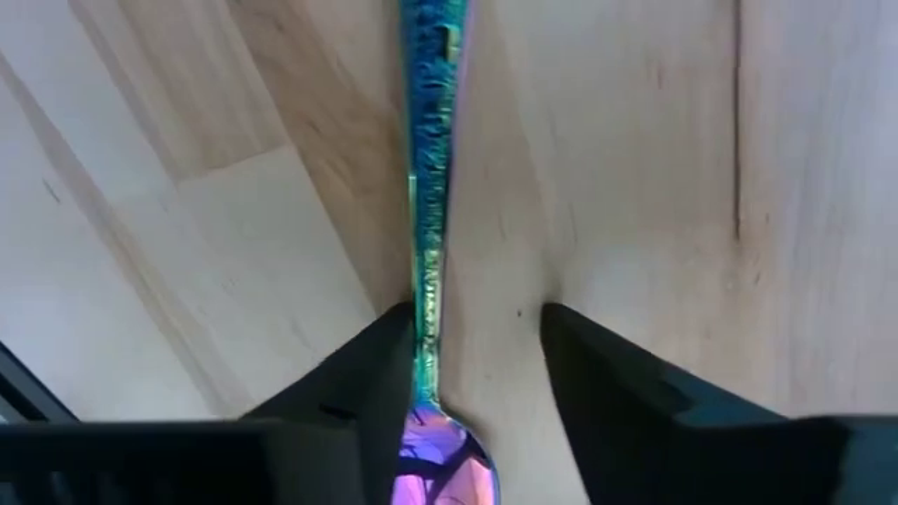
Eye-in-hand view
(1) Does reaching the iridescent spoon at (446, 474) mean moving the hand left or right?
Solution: left
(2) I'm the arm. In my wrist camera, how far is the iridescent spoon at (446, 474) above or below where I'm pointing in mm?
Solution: 31 down
